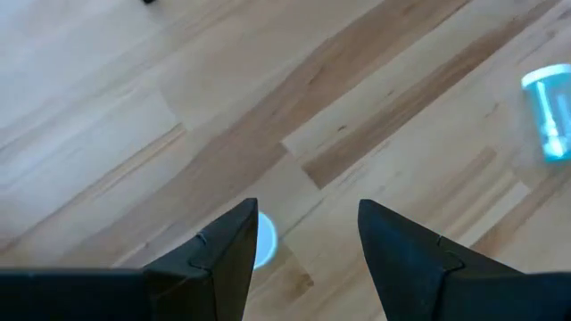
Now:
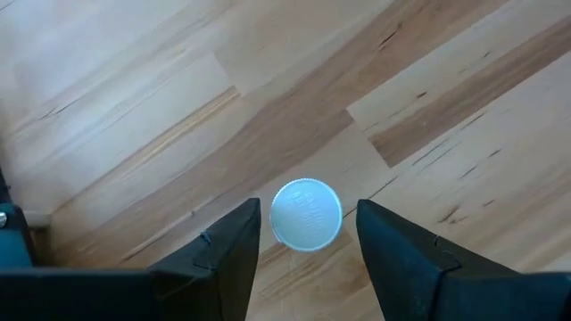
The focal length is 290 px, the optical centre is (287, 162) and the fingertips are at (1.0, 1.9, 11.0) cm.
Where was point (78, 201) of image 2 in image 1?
[24, 241]
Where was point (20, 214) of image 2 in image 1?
out of view
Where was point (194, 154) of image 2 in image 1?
[146, 188]
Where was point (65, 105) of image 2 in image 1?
[4, 145]
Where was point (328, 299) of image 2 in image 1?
[275, 307]
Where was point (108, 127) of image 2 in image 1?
[55, 165]
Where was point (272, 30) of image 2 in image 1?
[214, 72]
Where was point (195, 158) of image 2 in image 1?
[147, 191]
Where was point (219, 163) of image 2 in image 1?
[169, 195]
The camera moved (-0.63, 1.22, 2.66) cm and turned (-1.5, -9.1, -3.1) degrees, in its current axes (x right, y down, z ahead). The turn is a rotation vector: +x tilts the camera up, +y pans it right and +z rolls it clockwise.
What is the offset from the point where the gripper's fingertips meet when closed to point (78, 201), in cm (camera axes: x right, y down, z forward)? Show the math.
Same point in image 1: (24, 241)
Lens distortion: small
With the camera's turn undone = (24, 241) rotated by (1.5, 9.1, 3.1) degrees = (96, 213)
Shift in x = 96 - 78 = 18 px
Pixels from centre = 96 - 287 = -191 px
Depth = (focal length × move right - pixels from centre × move ahead) / shift = (290 × (-0.63) - (-191) × 2.66) / 18 = (-182.7 - (-508.06)) / 18 = 325.36 / 18 = 18.1 cm
Right of the camera ≈ -13.2 cm
Down from the camera ≈ 2.5 cm
From the fingertips = (right, down, depth) - fingertips = (-13.2, 2.5, 18.1) - (1.0, 1.9, 11.0) = (-14.2, 0.6, 7.1) cm
Would the fingertips close on that exact spot? no
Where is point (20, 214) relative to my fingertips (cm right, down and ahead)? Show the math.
Same point in image 1: out of view, so can't triangulate
Depth by eye ≈ 16.4 cm
Right of the camera ≈ -15.3 cm
Down from the camera ≈ 3.0 cm
From the fingertips = (right, down, depth) - fingertips = (-15.3, 3.0, 16.4) - (1.0, 1.9, 11.0) = (-16.3, 1.1, 5.4) cm
Would the fingertips close on that exact spot? no
